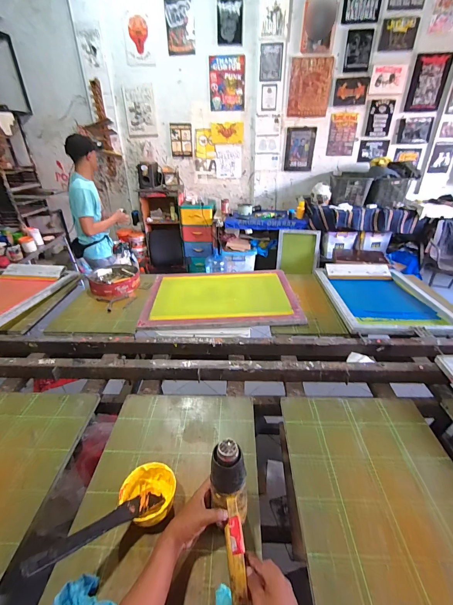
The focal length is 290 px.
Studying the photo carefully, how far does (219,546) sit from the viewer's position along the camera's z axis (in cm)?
57.1

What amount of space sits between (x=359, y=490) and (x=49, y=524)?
43.85 inches

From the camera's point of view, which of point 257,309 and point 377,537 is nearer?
point 377,537

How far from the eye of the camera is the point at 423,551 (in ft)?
1.86

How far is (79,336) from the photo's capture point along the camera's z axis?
43.88 inches

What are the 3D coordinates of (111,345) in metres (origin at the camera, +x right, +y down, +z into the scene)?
(-0.438, 0.165, 1.101)

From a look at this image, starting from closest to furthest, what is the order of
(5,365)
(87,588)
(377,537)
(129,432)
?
(87,588), (377,537), (129,432), (5,365)

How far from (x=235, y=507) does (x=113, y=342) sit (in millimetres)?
761

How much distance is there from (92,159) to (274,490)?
2.32m

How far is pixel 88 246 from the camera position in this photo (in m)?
2.22

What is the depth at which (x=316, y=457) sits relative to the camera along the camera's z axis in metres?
0.74

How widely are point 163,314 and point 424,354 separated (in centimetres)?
103.4

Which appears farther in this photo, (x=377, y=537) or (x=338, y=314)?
(x=338, y=314)

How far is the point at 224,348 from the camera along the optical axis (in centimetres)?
108.8

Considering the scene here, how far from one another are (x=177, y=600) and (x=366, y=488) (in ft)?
1.49

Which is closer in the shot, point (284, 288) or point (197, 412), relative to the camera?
point (197, 412)

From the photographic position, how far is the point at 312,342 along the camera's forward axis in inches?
42.19

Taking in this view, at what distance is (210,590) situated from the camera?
0.52 meters

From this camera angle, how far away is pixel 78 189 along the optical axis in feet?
6.33

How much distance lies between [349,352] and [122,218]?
6.386ft

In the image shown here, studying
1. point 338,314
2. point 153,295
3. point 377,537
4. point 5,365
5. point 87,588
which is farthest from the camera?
point 153,295

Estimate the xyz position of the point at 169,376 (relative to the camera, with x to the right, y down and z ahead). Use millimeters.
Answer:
(-190, 245, 966)

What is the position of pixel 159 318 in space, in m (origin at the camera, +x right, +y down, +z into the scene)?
(-0.292, 0.071, 1.263)
